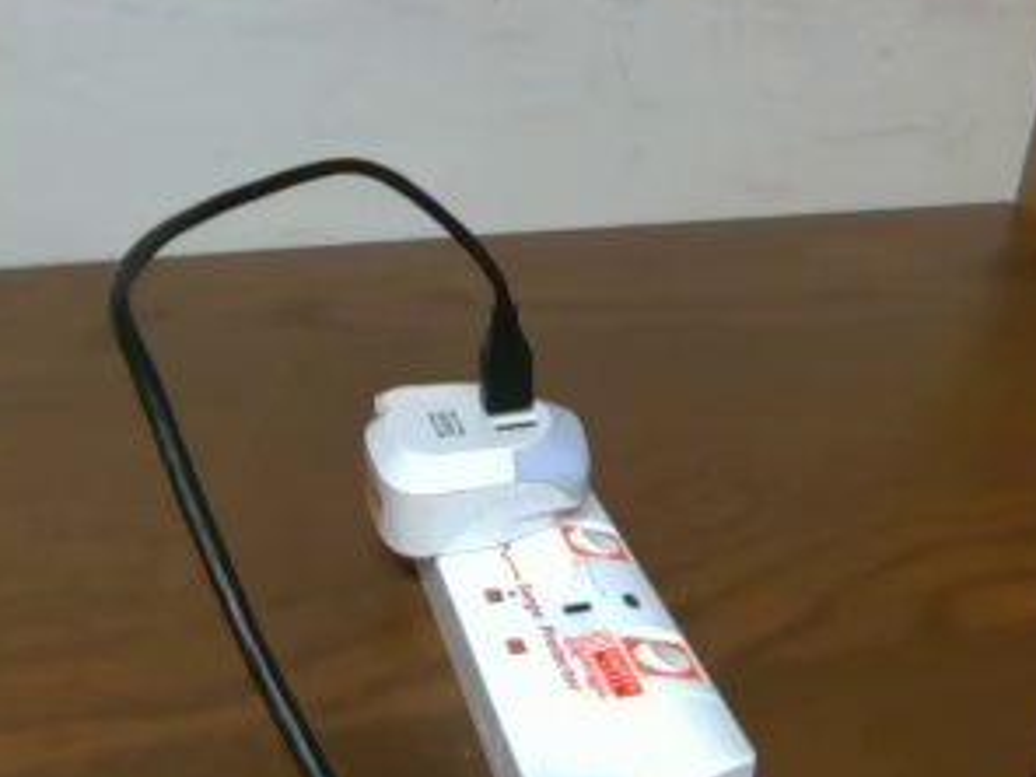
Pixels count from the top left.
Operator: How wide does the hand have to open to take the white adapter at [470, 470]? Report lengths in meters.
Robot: 0.068
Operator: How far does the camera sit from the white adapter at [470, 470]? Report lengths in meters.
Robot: 0.349
